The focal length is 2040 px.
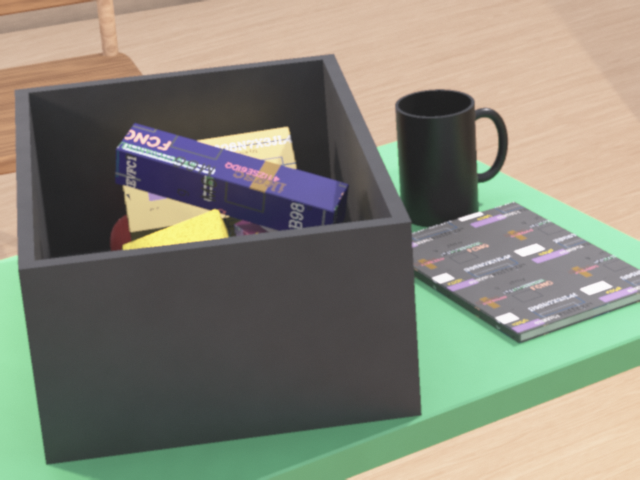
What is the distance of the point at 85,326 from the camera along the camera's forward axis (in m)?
1.55

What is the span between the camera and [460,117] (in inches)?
75.35

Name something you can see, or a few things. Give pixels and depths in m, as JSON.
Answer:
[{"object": "mug", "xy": [442, 154], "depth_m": 1.922}]

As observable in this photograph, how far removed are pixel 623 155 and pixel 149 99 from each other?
241.1cm

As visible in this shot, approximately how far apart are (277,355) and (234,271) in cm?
8.1

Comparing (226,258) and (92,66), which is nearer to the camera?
(226,258)

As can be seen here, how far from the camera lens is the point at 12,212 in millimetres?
4126

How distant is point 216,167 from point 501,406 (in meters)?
0.31

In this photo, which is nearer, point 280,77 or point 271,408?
point 271,408

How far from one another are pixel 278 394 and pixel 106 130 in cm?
41.2

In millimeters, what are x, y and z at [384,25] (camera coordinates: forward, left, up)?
(5031, -159, 530)

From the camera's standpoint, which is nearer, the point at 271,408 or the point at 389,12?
the point at 271,408

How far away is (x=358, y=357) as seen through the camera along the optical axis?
1598 mm

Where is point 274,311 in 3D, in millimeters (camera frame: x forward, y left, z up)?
(1571, 35, -55)

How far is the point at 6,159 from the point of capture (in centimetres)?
315.9

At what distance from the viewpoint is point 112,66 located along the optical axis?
11.504ft

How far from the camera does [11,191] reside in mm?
4227

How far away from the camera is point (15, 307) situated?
1.86 metres
